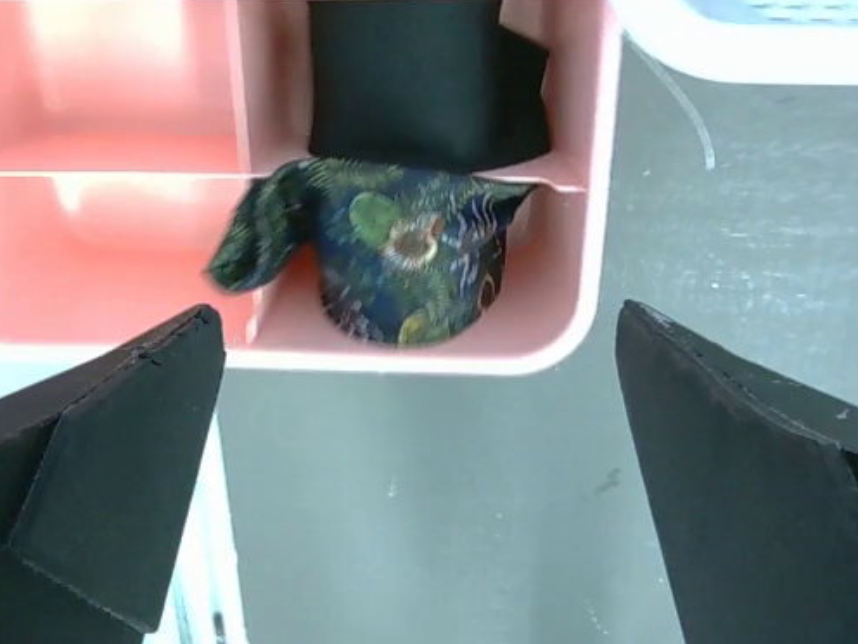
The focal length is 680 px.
Counting only the direction the gripper points, the dark paisley fabric near (409, 241) is ahead of the jaw tips by 6 centimetres.
